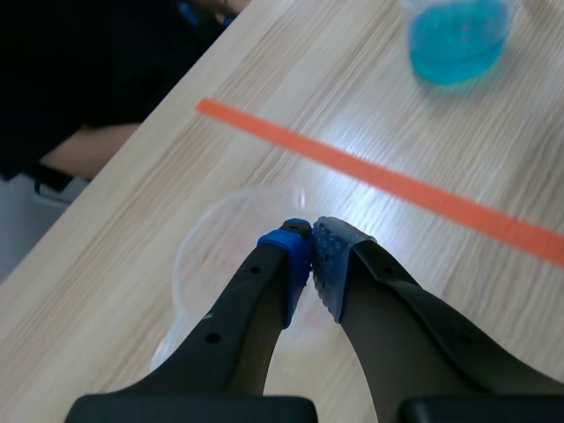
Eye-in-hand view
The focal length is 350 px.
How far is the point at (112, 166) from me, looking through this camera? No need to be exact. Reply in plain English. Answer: In this image, the depth of the point at (112, 166) is roughly 42cm.
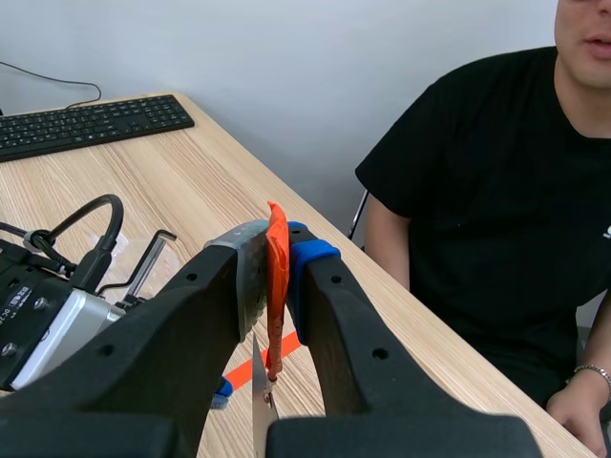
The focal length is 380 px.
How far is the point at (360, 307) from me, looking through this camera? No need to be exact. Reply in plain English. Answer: In this image, the depth of the point at (360, 307) is roughly 8cm.
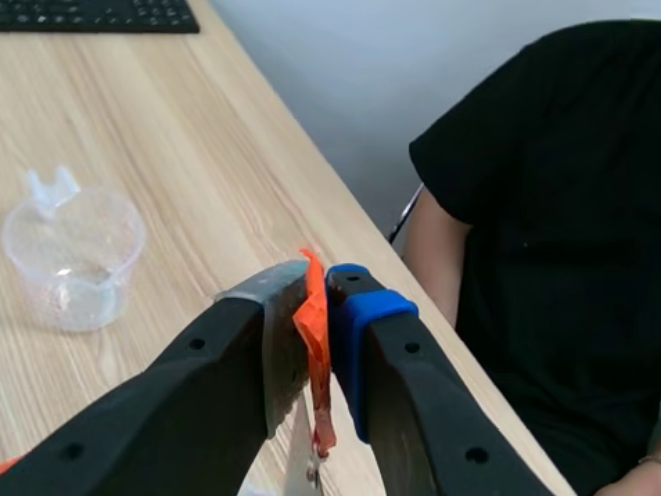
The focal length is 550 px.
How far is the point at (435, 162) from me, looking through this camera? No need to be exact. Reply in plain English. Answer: In this image, the depth of the point at (435, 162) is roughly 71cm.
